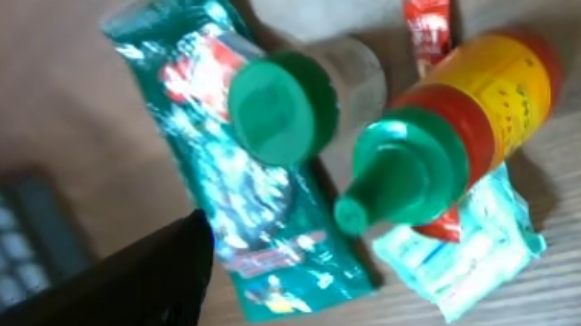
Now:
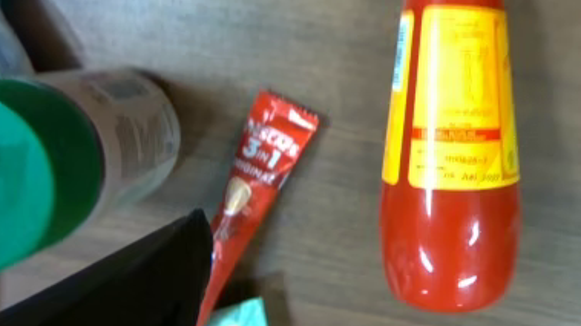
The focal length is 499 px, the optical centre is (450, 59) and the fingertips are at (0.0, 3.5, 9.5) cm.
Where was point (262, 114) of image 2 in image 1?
[413, 13]
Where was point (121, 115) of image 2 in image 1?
[328, 53]
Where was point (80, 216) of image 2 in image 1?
[333, 124]
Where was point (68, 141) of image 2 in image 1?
[309, 75]
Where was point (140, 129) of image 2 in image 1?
[343, 57]
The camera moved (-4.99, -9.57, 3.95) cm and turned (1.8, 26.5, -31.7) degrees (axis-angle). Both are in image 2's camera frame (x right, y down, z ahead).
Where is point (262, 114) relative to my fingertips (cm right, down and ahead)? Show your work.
Same point in image 1: (413, 13)
Lens distortion: small
With the camera's turn undone = (413, 13) rotated by (-1.8, -26.5, 31.7) degrees = (200, -60)
Shift in y = -60 - 114 = -174 px
Pixels from centre = -60 - 59 = -119 px
Depth = (focal length * move down - pixels from centre * move ahead) / shift = (499 * (-9.57) - (-119) * 3.95) / (-174) = (-4775.43 - (-470.05)) / (-174) = -4305.38 / (-174) = 24.7 cm
Right of the camera = (x - centre x) * depth / focal length = (262 - 450) * 24.7 / 499 = -9.3 cm
Down from the camera = (y - centre y) * depth / focal length = (114 - 59) * 24.7 / 499 = 2.7 cm
Offset = (right, down, depth) - fingertips = (-9.3, 2.7, 24.7) - (0.0, 3.5, 9.5) = (-9.3, -0.8, 15.2) cm
Between the fingers? no
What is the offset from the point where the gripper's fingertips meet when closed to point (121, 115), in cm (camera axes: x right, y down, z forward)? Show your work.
Same point in image 1: (328, 53)
Lens distortion: small
With the camera's turn undone = (328, 53) rotated by (-1.8, -26.5, 31.7) degrees = (69, -85)
Shift in y = -85 - 115 = -200 px
Pixels from centre = -85 - 59 = -144 px
Depth = (focal length * move down - pixels from centre * move ahead) / shift = (499 * (-9.57) - (-144) * 3.95) / (-200) = (-4775.43 - (-568.8)) / (-200) = -4206.63 / (-200) = 21.0 cm
Right of the camera ~ -14.0 cm
Down from the camera ~ 2.4 cm
Offset = (right, down, depth) - fingertips = (-14.0, 2.4, 21.0) - (0.0, 3.5, 9.5) = (-14.0, -1.1, 11.5) cm
Between the fingers? no
